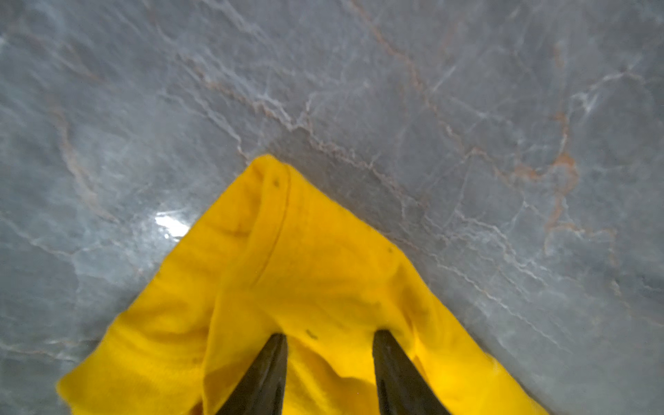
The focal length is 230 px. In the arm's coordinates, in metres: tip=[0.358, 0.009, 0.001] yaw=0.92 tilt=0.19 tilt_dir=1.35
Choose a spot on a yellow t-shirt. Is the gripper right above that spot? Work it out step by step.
Yellow t-shirt: at (204, 333)
Spot straight below the gripper: (330, 339)
Offset right in the picture ≈ -0.044 m
Offset up in the picture ≈ 0.017 m
Picture right, in the arm's axes = (cos(yaw), sin(yaw)) = (cos(0.92), sin(0.92)) = (0.606, 0.796)
Picture up, in the arm's axes = (-sin(yaw), cos(yaw)) = (-0.796, 0.606)
Move = offset right × picture right + offset up × picture up = -0.044 × (0.606, 0.796) + 0.017 × (-0.796, 0.606) = (-0.040, -0.025) m
Goal = tip + move = (0.358, 0.009) + (-0.040, -0.025) = (0.318, -0.016) m
Distance to move = √((-0.040)² + (-0.025)²) = 0.047 m
Lined up (within 0.02 m)? 0.047 ≥ 0.02, so no
